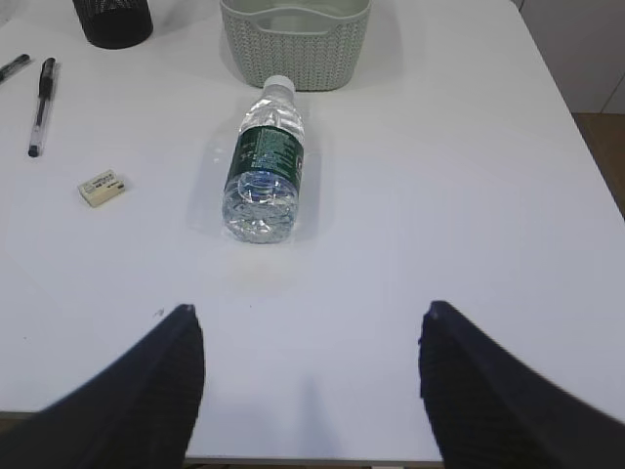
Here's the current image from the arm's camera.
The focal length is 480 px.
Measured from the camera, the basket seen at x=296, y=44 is 46.7 centimetres away.
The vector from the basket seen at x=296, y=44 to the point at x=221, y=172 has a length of 14.5 centimetres.
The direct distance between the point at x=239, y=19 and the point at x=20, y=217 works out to 26.2 centimetres.
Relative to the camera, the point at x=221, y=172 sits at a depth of 45.0 centimetres.
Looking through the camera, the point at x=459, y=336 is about 9.6 centimetres away.
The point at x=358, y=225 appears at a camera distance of 41.5 centimetres.
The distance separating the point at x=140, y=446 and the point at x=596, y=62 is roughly 165.4 centimetres.
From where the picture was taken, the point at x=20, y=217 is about 41.0 centimetres away.
